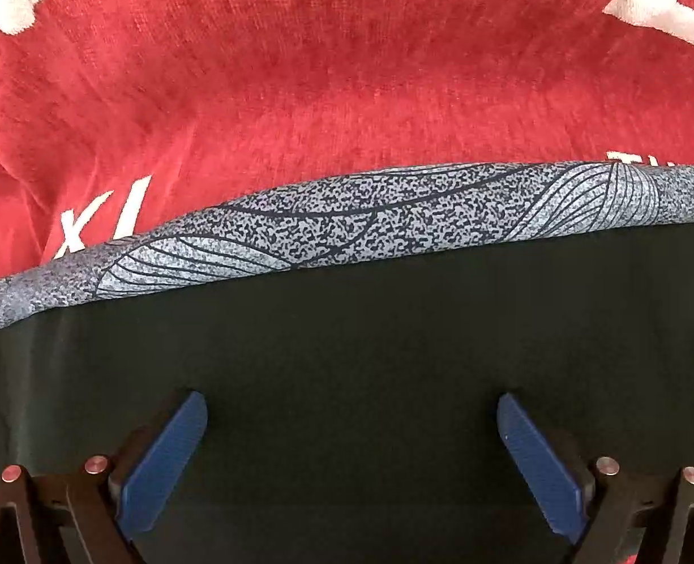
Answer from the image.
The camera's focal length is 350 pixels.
Let me know the depth of the point at (522,90).
16.1 centimetres.
Estimate the real-world distance between the point at (513,398) and the point at (201,276).
11.4 centimetres.
What's the z-distance of the point at (166,160) from the camera?
17.7 centimetres.
